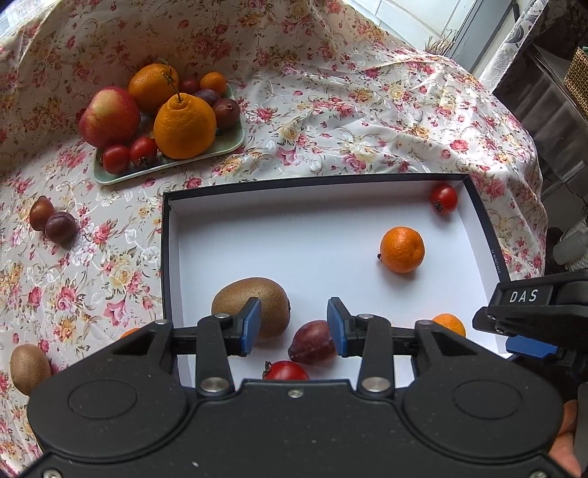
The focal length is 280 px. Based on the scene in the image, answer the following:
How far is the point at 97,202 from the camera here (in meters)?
0.243

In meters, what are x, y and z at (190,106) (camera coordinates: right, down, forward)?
(-0.102, -0.128, 0.228)

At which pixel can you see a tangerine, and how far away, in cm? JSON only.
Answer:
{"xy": [401, 249], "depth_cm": 22.8}

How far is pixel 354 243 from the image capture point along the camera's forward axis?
0.258 m

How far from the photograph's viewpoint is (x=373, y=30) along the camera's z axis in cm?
39.8

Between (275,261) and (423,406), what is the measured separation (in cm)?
19.8

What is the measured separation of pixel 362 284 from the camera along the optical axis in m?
0.244

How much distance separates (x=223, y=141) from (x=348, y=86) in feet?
0.654

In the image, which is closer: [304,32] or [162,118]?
[162,118]

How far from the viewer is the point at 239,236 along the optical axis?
246mm

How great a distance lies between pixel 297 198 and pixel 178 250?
0.120m

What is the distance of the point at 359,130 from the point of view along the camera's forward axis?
0.322m

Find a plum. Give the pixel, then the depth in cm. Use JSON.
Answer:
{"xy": [312, 344], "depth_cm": 19.1}

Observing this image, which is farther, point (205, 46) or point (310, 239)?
point (205, 46)

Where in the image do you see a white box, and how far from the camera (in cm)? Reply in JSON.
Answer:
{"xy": [169, 235], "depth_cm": 20.7}

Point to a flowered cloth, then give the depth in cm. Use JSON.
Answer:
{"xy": [331, 110], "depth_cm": 32.2}

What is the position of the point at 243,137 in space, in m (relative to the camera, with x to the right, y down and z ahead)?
(-0.059, -0.113, 0.287)

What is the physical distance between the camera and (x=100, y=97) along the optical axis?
209 mm

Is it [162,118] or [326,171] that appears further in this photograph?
[326,171]

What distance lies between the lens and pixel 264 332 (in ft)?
0.604

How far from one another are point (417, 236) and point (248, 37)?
0.329m

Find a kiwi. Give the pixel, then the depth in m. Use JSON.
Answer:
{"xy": [273, 305], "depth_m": 0.184}

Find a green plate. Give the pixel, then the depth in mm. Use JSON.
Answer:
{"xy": [235, 142], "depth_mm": 289}
